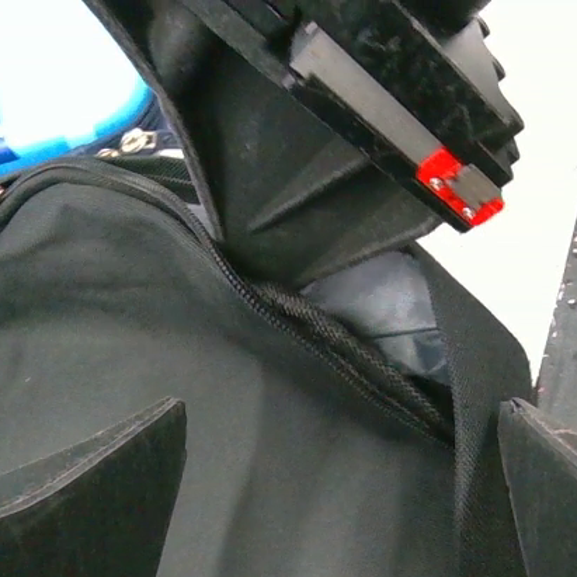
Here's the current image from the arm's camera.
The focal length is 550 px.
Q1. Should you shift left or right to be lined up with the zipper at (86, 171)?
A1. left

Q2. left/right distance from the fingertips to the bag at (341, 536)
Use mm.
A2. left: 2 mm

Q3. What forward advance puts the fingertips level with the zipper at (86, 171) in mm?
A3. 88 mm

